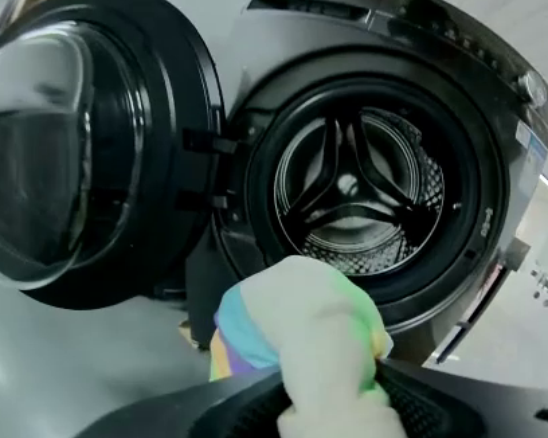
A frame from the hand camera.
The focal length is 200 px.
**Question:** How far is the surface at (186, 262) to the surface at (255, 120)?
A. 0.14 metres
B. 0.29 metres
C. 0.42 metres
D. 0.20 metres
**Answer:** B

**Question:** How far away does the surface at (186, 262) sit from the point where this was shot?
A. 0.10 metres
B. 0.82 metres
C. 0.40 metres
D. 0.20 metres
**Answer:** C

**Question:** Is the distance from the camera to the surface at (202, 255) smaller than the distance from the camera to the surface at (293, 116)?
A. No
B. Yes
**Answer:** A

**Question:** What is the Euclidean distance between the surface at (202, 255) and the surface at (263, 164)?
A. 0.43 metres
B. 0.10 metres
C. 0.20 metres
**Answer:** C

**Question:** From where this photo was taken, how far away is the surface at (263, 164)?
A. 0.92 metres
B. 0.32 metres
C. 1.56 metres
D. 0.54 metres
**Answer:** B

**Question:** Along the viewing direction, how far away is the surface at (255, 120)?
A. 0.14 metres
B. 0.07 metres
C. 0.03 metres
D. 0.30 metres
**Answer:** D

